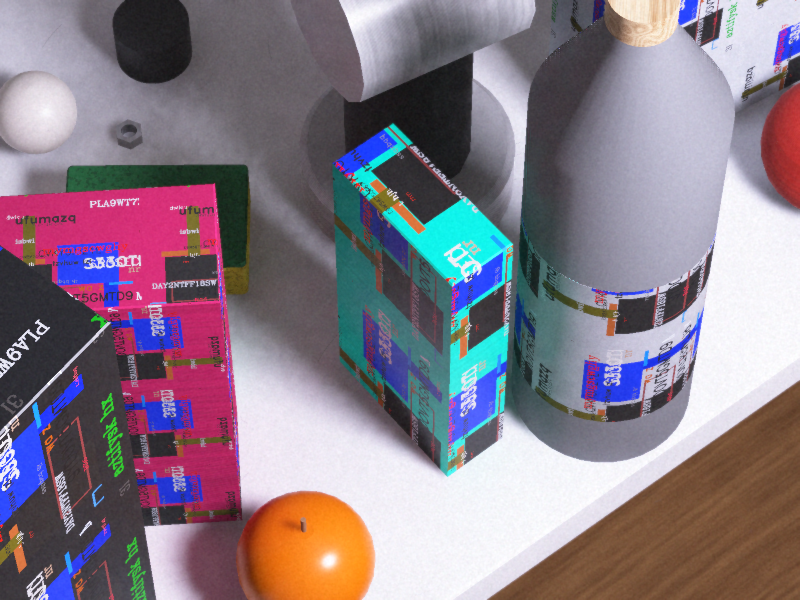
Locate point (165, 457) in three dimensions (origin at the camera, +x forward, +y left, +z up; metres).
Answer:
(1.347, 0.108, -0.072)

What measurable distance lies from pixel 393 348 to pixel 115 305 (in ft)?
0.601

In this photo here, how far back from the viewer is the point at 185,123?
152.9 centimetres

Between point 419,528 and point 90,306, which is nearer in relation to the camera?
point 90,306

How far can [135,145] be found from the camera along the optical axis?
1.519m

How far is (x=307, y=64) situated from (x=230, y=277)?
15.0cm

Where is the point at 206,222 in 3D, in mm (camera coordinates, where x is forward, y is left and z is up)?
(1258, 83, 33)

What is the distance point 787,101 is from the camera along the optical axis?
1465 millimetres

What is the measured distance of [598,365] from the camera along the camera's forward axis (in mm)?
1345

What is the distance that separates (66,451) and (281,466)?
0.296 m

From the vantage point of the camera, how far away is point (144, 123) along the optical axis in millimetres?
1529

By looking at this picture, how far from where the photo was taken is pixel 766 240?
1.489 m

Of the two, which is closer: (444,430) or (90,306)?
(90,306)

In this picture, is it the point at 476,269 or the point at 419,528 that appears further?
the point at 419,528

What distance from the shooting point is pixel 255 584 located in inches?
52.74

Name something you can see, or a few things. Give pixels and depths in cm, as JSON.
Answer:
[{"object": "box", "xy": [421, 298], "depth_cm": 130.9}, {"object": "bottle", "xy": [617, 231], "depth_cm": 125.0}]

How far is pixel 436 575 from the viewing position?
138.9 cm

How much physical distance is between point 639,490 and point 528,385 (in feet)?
0.289
